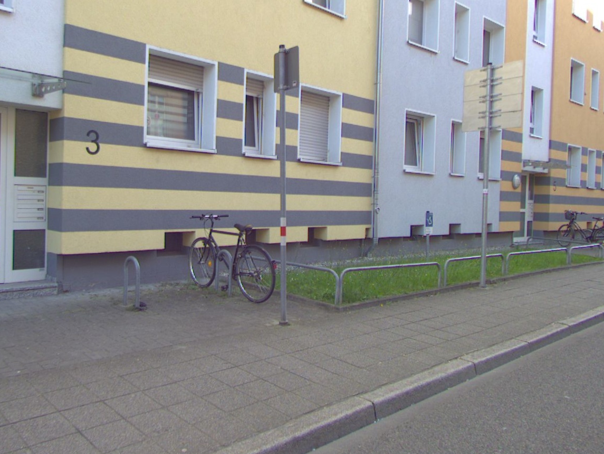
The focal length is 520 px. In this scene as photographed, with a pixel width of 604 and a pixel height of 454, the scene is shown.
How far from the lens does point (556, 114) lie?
58.1 feet

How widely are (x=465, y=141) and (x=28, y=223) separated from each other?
10.9 metres

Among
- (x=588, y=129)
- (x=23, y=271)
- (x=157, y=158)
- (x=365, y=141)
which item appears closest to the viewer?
(x=23, y=271)

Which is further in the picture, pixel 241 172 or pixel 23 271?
pixel 241 172

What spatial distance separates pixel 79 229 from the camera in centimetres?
633

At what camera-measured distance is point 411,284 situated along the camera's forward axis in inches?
325

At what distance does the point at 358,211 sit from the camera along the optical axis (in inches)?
430

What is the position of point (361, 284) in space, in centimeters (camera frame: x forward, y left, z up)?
(754, -80, -76)

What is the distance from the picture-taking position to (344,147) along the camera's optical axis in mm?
10474

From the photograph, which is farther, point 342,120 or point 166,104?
point 342,120

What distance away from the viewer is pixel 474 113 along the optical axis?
30.2 feet

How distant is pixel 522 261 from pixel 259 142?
6083 mm

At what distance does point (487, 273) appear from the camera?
29.9 ft

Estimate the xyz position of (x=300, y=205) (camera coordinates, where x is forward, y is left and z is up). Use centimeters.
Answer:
(956, 5, 38)

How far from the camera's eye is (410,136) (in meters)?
13.4

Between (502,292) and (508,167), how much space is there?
26.4 ft

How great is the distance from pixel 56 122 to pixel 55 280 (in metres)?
1.92

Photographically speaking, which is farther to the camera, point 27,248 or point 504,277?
point 504,277

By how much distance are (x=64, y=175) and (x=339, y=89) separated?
5808mm

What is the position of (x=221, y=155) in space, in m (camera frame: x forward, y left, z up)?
(8.08, 1.27, 1.07)

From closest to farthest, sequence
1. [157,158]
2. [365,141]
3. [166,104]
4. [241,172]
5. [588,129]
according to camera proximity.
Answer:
[157,158], [166,104], [241,172], [365,141], [588,129]

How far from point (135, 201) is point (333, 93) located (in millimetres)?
4986

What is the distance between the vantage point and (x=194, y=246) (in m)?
7.39
